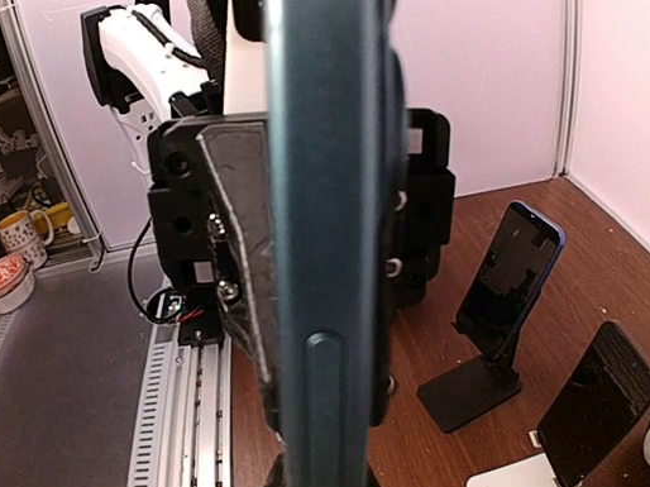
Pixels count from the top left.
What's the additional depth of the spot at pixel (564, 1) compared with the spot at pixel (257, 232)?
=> Approximately 22.8 inches
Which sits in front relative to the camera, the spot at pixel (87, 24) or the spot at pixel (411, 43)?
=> The spot at pixel (87, 24)
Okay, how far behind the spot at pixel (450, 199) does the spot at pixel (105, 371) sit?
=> Approximately 15.9 inches
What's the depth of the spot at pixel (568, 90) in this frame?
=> Approximately 30.0 inches
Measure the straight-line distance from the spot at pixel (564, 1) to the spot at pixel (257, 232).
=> Approximately 35.3 inches
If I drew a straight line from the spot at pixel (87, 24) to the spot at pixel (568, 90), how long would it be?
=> Approximately 33.9 inches
